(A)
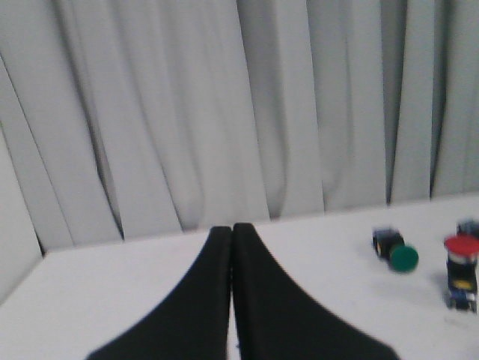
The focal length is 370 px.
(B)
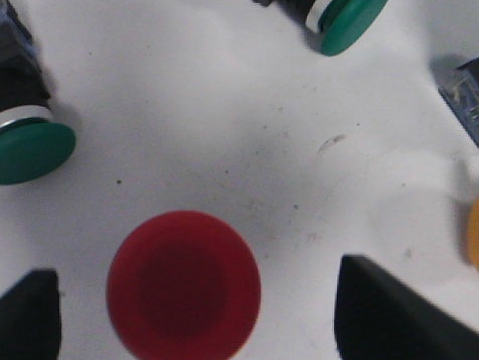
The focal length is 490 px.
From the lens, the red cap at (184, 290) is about 12.7 centimeters away.
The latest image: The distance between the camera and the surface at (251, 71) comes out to 22.4 centimeters.
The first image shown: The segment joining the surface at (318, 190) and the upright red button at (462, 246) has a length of 27.6 centimeters.
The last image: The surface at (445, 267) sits 20.9 centimeters from the camera.
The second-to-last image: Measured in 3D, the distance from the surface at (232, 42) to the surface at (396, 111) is 30.0 centimeters.
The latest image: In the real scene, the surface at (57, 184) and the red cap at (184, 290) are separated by 9.6 centimeters, point to point.
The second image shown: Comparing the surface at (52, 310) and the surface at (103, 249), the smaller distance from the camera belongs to the surface at (52, 310).
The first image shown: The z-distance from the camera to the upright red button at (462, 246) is 41.7 centimeters.
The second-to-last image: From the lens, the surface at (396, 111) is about 62.7 centimeters away.
